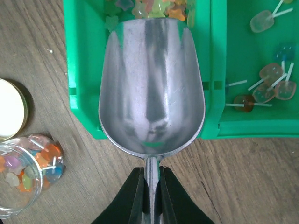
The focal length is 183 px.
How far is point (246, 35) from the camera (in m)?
0.208
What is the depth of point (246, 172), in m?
0.231
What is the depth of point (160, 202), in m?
0.076
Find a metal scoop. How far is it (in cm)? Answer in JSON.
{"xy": [152, 83], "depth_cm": 10.7}
